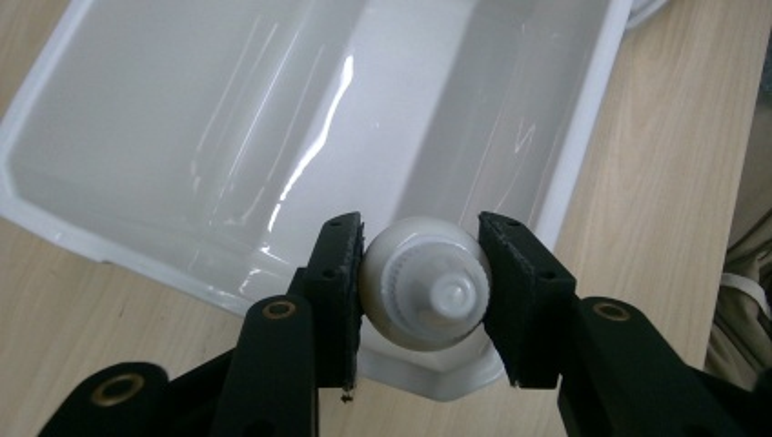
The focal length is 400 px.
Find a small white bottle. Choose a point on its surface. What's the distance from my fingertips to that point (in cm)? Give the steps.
Where the fingertips would meet: pixel (421, 241), depth ≈ 11.2 cm
Small white bottle: pixel (425, 272), depth ≈ 8.2 cm
Ahead = object depth - fingertip depth = 8.2 - 11.2 = -3.0 cm
Right of the fingertips ≈ -0.2 cm
Down from the fingertips ≈ 0.5 cm
Straight-line distance = √(ahead² + right² + down²) = √((-3.0)² + (-0.2)² + 0.5²) = 3.0 cm
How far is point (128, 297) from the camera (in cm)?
24.7
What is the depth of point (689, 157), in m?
0.256
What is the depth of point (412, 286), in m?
0.082
